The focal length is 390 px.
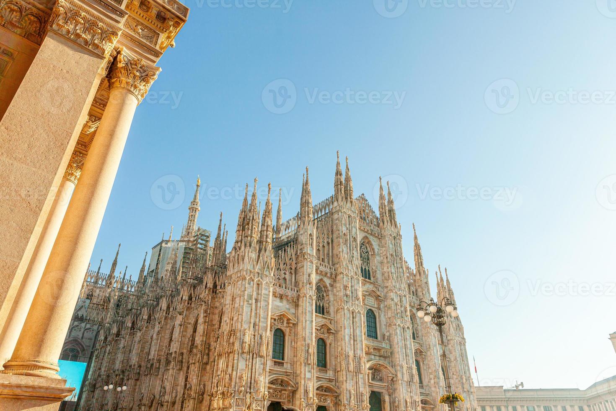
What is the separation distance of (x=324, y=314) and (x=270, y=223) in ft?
29.7

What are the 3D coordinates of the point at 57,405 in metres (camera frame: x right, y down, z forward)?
(-3.90, 3.11, 6.01)

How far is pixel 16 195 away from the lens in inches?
246

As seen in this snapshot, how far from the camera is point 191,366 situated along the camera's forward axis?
29.4m

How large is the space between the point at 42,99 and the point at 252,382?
22.0 m

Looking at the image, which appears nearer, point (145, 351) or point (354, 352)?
point (354, 352)

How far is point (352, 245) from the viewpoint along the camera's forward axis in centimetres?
3659

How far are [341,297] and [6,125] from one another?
2902 centimetres

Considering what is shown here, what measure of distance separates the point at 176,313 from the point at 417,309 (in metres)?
24.7

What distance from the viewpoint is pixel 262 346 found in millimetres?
25984

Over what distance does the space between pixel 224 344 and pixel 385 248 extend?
2071 centimetres

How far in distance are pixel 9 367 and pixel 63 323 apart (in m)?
0.88

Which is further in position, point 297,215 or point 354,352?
point 297,215

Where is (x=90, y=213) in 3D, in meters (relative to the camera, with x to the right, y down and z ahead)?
(-4.10, 0.15, 7.29)

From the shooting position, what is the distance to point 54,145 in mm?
6824

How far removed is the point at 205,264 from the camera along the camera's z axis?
135ft

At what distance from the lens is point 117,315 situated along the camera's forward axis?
158 feet

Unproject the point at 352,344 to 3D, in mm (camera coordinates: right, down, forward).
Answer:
(3627, 11325, 31453)

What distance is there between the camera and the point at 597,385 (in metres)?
71.2

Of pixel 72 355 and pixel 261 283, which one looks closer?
pixel 261 283

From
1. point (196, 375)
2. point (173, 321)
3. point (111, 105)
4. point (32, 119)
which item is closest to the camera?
point (32, 119)

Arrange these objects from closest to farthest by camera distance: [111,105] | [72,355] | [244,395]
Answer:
[111,105], [244,395], [72,355]

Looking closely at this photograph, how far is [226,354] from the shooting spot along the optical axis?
25.0m
